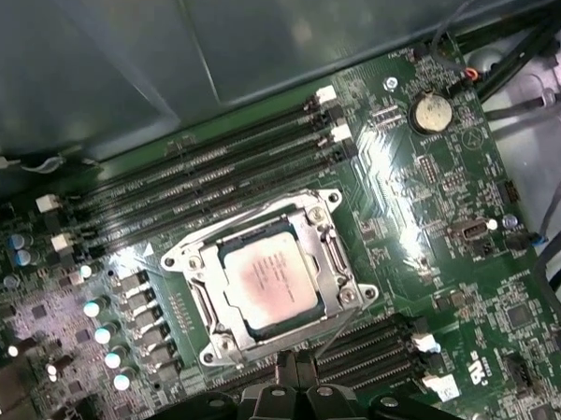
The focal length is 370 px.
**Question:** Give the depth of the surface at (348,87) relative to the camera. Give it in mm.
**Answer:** 205 mm.

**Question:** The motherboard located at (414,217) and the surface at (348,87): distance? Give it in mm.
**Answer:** 80 mm.

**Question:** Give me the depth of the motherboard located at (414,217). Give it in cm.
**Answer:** 20.6 cm.

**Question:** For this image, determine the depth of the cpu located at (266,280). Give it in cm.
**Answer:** 19.3 cm.

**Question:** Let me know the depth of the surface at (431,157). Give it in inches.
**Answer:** 8.2 in.

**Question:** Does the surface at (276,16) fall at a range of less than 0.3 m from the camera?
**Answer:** Yes.

